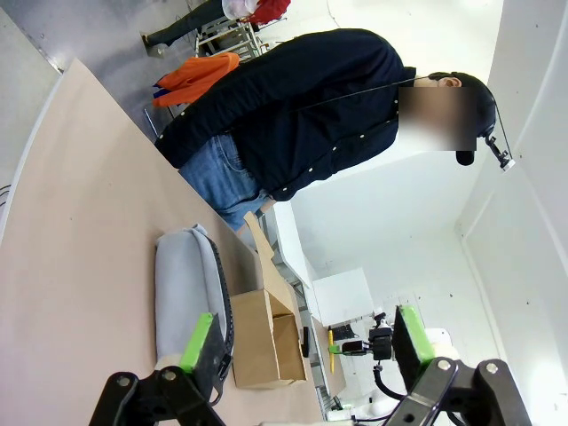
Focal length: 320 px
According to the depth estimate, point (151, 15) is 8.2 ft from the camera.
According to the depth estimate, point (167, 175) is 1.8 ft from the camera.
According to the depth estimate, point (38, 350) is 0.7 ft from the camera.
